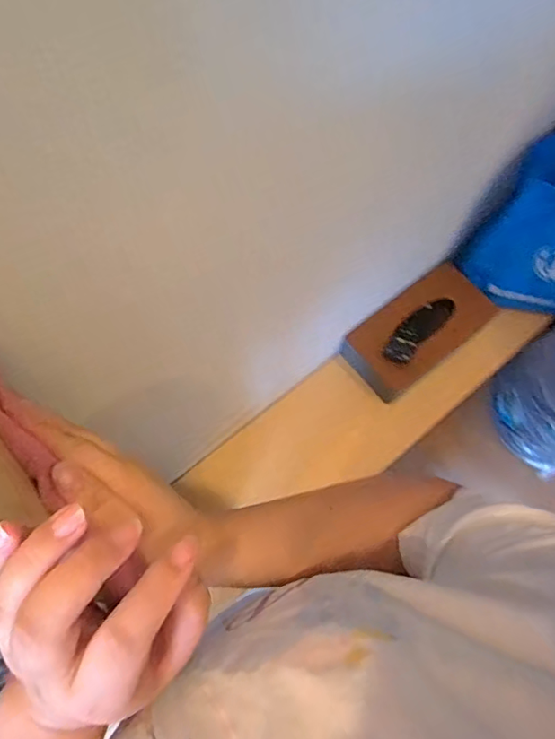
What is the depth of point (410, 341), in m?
0.85
